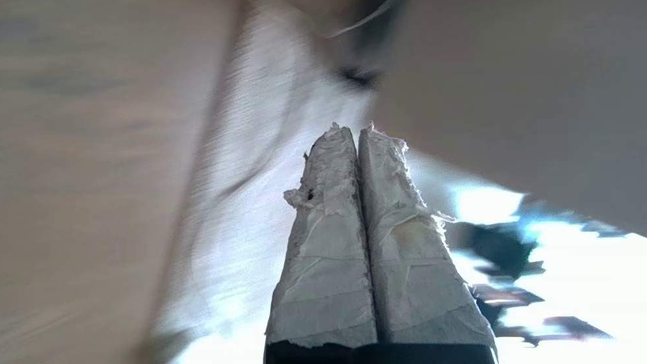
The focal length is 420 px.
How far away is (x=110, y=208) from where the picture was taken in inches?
23.99

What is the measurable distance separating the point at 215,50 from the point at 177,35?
0.072 meters

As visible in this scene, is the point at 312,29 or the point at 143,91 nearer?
the point at 143,91

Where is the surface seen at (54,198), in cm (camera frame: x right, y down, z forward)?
(-34.8, 2.1, 53.9)

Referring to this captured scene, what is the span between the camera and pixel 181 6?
0.575 m

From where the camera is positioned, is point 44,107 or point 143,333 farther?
point 143,333

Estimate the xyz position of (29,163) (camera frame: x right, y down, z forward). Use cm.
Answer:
(-35.3, -2.2, 50.0)

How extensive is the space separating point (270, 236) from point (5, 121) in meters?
0.592

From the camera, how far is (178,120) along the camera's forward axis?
0.645 meters

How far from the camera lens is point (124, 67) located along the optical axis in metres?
0.546

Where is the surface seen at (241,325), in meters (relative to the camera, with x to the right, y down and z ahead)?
(-0.198, 0.346, 1.033)

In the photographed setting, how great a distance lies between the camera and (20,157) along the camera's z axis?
0.489m

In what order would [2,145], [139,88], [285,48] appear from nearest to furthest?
[2,145]
[139,88]
[285,48]

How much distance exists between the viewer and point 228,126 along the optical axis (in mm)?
734

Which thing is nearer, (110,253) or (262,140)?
(110,253)

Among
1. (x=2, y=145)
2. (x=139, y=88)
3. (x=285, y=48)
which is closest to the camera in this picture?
(x=2, y=145)

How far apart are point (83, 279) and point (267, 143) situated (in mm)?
391

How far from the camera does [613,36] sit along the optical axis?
495mm

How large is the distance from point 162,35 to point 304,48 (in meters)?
0.291

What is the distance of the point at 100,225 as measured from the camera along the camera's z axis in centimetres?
60.8

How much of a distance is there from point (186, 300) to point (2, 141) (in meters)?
0.471

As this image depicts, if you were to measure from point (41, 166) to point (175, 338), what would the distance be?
48.4 centimetres

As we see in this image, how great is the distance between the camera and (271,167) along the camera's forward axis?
87.1 centimetres
